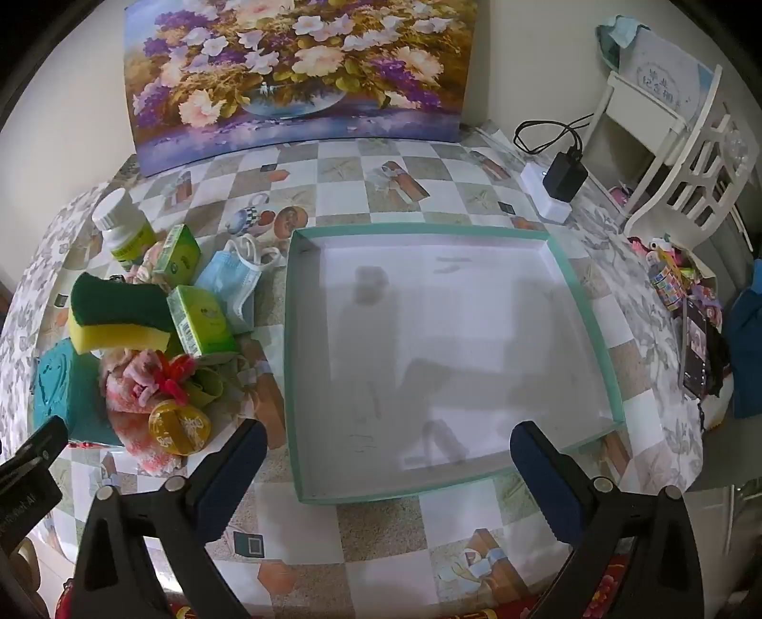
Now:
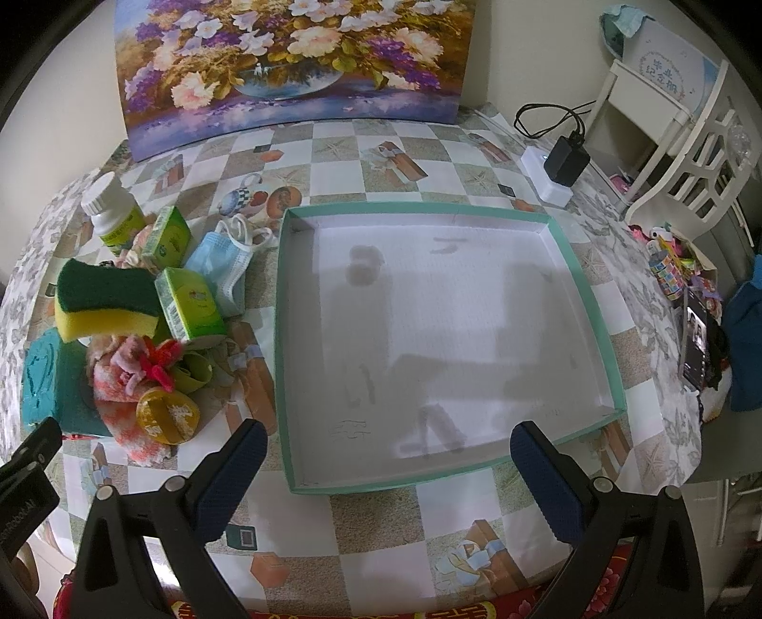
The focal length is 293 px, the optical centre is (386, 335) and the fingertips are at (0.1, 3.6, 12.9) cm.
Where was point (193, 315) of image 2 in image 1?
[205, 332]
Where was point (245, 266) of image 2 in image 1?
[254, 285]
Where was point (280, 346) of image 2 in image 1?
[289, 363]
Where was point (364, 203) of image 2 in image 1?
[368, 224]
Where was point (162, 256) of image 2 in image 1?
[173, 273]
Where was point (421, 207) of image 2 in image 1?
[424, 227]
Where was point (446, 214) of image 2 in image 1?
[448, 234]
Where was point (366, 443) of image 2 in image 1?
[372, 456]
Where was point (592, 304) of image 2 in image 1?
[591, 318]
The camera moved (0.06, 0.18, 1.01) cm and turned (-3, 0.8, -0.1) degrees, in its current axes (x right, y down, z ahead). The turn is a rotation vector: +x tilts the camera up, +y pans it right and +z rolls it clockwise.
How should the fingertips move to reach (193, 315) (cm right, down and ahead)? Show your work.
Match in image 1: (205, 332)
Lens distortion: too large to triangulate
Depth ≈ 17.8 cm
Right of the camera ≈ -13.9 cm
Down from the camera ≈ -1.4 cm
From the fingertips = (right, down, depth) - fingertips = (-13.9, -1.4, 17.8) - (0.1, 3.6, 12.9) = (-14.0, -5.0, 4.9) cm
Between the fingers? no
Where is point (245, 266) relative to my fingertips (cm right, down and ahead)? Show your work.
Match in image 1: (254, 285)
Lens distortion: too large to triangulate
Depth ≈ 23.1 cm
Right of the camera ≈ -12.4 cm
Down from the camera ≈ -6.0 cm
From the fingertips = (right, down, depth) - fingertips = (-12.4, -6.0, 23.1) - (0.1, 3.6, 12.9) = (-12.5, -9.6, 10.2) cm
Between the fingers? no
